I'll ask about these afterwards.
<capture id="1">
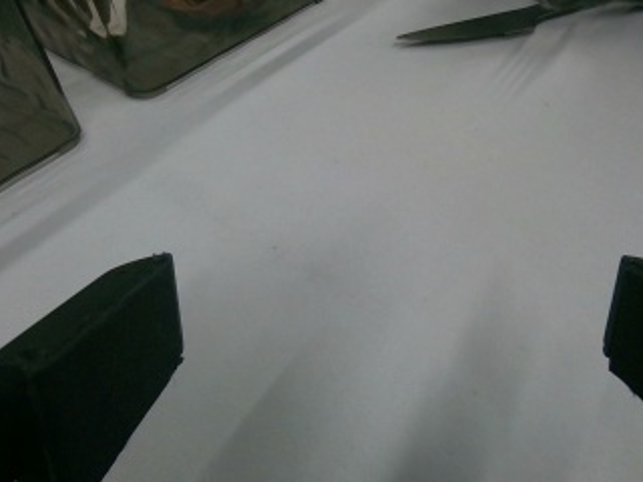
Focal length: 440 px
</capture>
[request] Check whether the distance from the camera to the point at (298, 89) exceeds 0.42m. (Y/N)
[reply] N
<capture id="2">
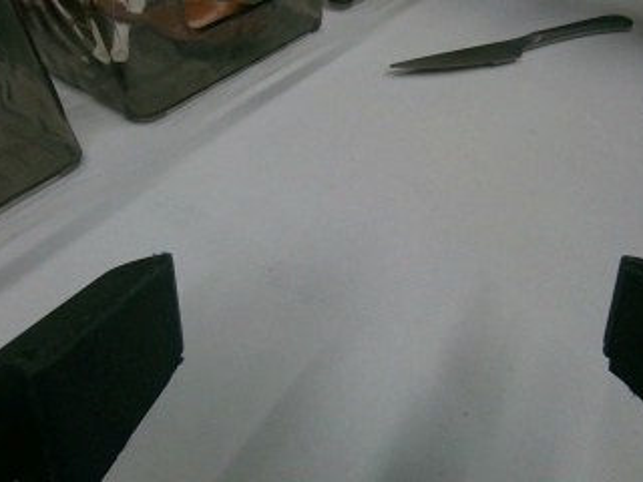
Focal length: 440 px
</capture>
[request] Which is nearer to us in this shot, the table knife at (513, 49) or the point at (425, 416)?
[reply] the point at (425, 416)
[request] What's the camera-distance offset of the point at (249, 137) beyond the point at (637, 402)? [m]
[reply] ~0.075m
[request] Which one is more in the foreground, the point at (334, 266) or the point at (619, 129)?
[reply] the point at (334, 266)
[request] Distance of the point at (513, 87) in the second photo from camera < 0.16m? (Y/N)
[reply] N
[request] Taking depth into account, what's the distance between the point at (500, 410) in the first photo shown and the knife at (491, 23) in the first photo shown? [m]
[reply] ~0.240m
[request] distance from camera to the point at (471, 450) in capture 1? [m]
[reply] ~0.118m
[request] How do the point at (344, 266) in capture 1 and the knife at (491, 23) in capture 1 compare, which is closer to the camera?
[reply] the point at (344, 266) in capture 1
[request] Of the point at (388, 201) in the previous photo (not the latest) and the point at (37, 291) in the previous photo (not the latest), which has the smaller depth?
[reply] the point at (37, 291) in the previous photo (not the latest)
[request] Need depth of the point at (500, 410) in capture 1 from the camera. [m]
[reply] ~0.125m
